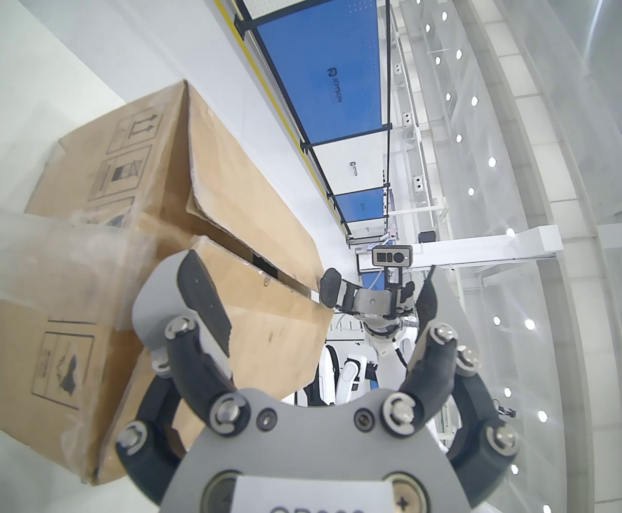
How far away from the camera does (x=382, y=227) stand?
229.32 inches

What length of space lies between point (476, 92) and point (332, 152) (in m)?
5.935

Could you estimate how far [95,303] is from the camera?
109 mm

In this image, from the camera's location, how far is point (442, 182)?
22.870 feet

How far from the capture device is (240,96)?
1671mm

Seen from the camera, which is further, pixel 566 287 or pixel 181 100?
pixel 566 287

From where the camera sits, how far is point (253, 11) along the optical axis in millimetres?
1616

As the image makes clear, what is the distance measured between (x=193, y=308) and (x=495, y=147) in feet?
26.773

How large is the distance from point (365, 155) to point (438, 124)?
5.718 metres

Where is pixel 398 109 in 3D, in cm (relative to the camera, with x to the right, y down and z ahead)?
(214.6, -386.5, 593.6)

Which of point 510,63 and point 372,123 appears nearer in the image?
point 372,123

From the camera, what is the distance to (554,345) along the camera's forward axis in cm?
502.0

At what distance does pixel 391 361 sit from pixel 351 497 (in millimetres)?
419

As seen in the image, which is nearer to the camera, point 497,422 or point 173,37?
point 497,422

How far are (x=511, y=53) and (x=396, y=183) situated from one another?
412.6 cm

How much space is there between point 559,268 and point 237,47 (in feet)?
24.930

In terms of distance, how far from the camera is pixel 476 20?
5220 millimetres

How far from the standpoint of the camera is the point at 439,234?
22.405 ft

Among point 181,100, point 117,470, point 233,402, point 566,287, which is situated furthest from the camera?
point 566,287

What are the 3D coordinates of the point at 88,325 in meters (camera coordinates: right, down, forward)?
(-0.111, 0.033, 0.106)

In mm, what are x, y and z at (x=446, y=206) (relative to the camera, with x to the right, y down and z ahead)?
(3817, -1484, 6750)

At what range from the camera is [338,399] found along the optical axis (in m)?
2.123

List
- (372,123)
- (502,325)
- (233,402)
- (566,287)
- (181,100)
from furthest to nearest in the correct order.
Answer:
(502,325), (566,287), (372,123), (181,100), (233,402)
